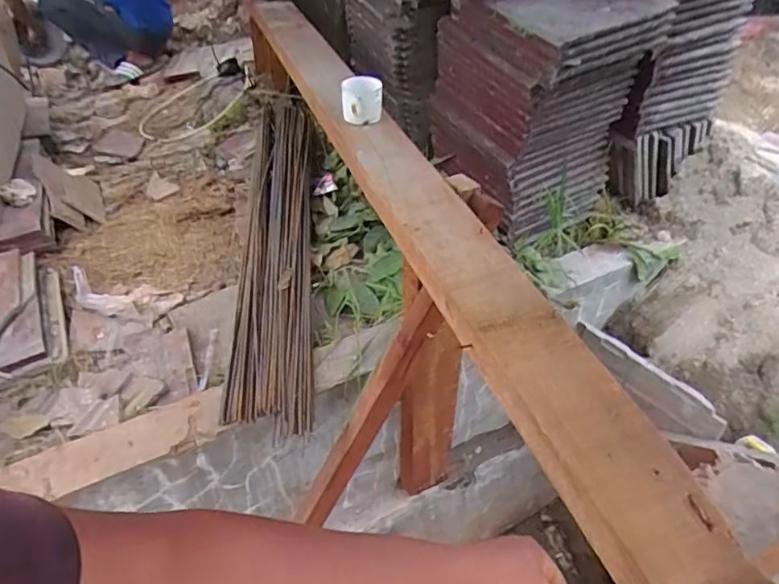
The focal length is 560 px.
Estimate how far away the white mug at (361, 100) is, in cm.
115.6
